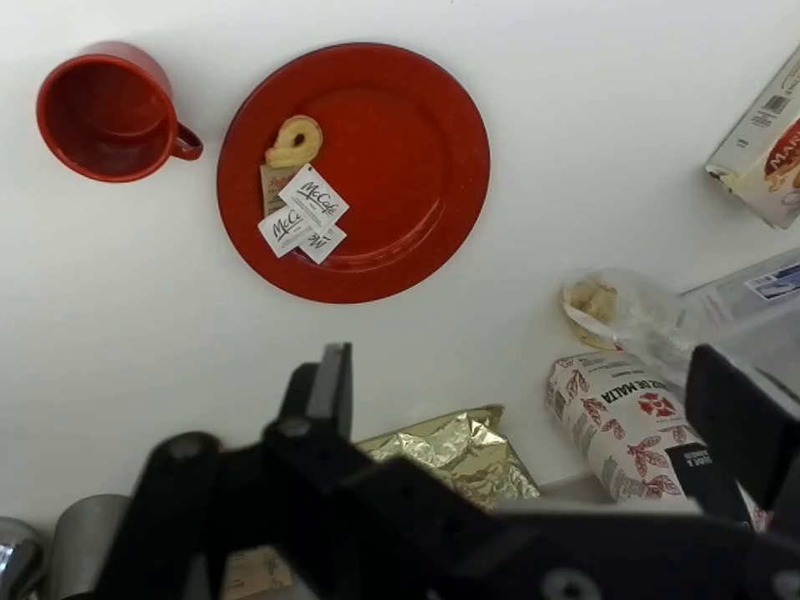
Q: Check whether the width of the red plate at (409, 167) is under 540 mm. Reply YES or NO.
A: YES
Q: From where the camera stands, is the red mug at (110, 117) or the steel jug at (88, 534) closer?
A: the red mug
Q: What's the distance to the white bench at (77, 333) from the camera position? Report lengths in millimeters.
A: 593 mm
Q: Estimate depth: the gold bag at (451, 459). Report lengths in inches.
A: 29.5 in
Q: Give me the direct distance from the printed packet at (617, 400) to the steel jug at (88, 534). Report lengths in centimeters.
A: 60.7 cm
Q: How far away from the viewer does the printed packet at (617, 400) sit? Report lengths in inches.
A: 26.0 in
